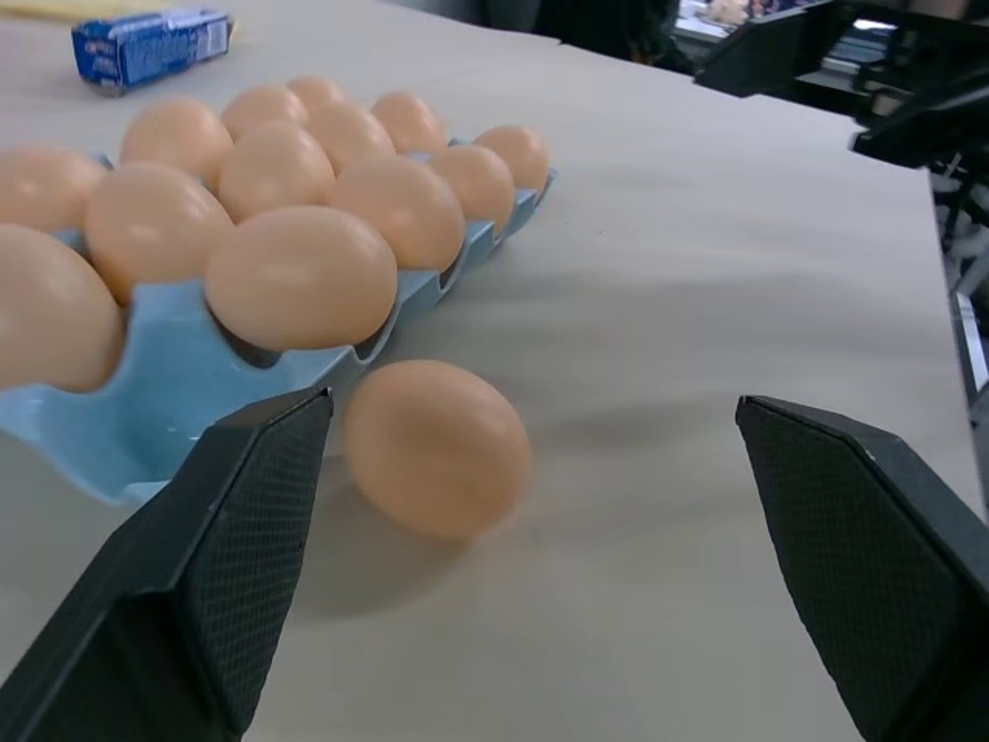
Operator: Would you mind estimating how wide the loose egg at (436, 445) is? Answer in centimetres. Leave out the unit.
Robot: 5
